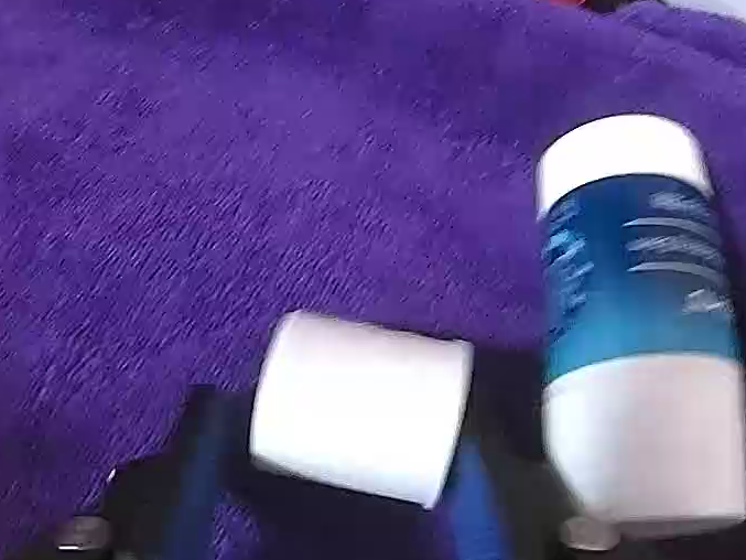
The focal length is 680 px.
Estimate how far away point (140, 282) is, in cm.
14.2
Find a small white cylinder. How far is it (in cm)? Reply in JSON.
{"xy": [360, 421], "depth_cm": 10.1}
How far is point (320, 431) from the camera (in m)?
0.102
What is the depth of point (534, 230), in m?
0.144
